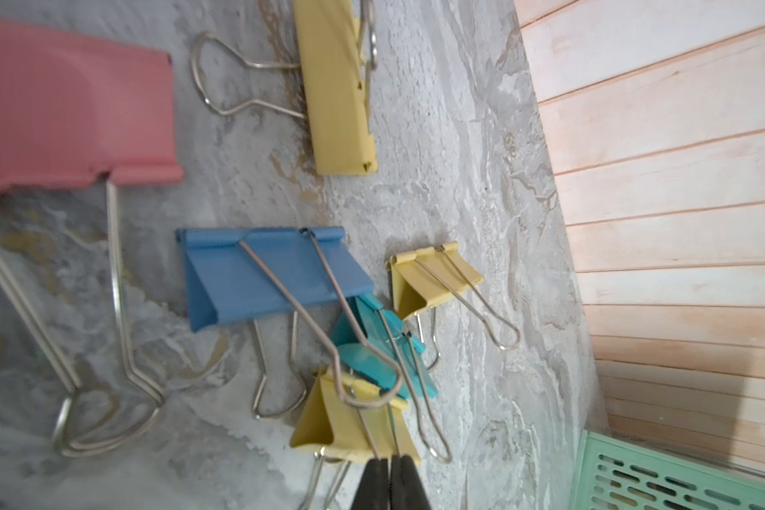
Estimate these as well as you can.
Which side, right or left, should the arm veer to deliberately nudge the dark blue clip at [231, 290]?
left
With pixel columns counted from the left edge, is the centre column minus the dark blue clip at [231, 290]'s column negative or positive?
positive
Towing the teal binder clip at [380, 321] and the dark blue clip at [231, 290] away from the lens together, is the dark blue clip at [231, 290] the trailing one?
yes
